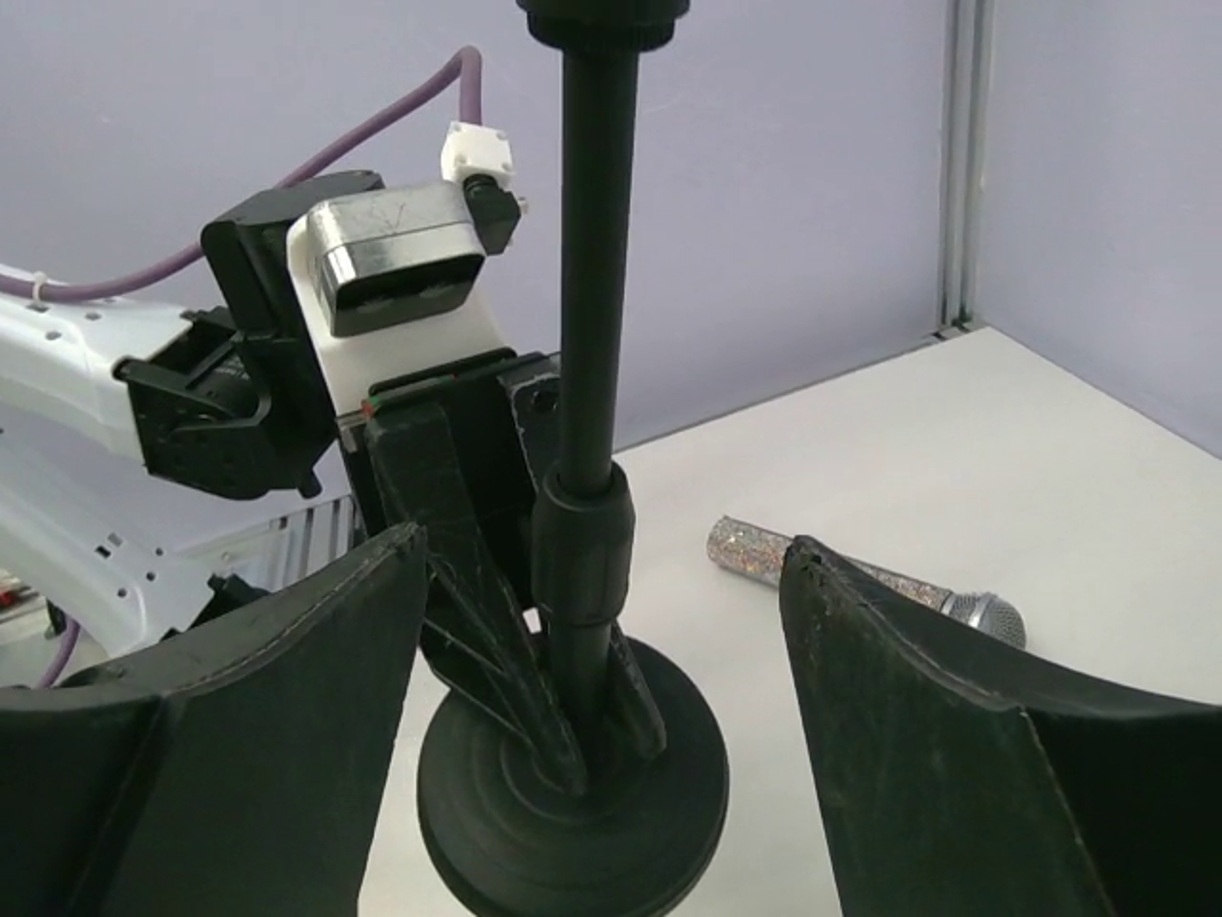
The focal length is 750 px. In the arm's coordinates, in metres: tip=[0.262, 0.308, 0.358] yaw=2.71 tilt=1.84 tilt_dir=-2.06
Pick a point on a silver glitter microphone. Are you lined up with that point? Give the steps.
Silver glitter microphone: at (745, 549)
Spot straight below the gripper: (694, 897)
Offset right in the picture: about 0.047 m
Offset up in the picture: about 0.326 m
Picture right, in the arm's axes = (cos(yaw), sin(yaw)) = (cos(2.71), sin(2.71)) = (-0.908, 0.418)
Picture up, in the arm's axes = (-sin(yaw), cos(yaw)) = (-0.418, -0.908)
Move = offset right * picture right + offset up * picture up = 0.047 * (-0.908, 0.418) + 0.326 * (-0.418, -0.908) = (-0.179, -0.276) m
New position = tip + move = (0.262, 0.308) + (-0.179, -0.276) = (0.083, 0.032) m
Length of the move = sqrt((-0.179)^2 + (-0.276)^2) = 0.329 m
Lined up (within 0.02 m)? 0.329 >= 0.02, so no
